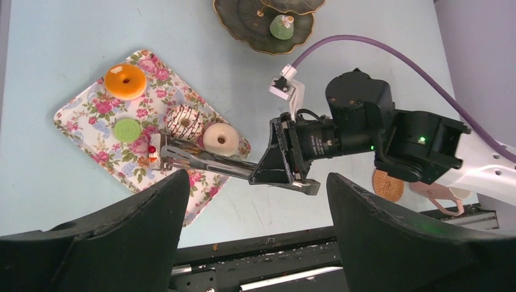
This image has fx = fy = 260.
1. In terms of horizontal position, does the green disc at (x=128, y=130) sit left of the gripper? Yes or no?
Yes.
2. From the small orange biscuit at (x=124, y=78), in which camera directions and by how much does the green disc at (x=128, y=130) lie? Left/right, up/down, forward/back please. (in metres) Positive means left and up and forward.
-0.003, -0.092, 0.007
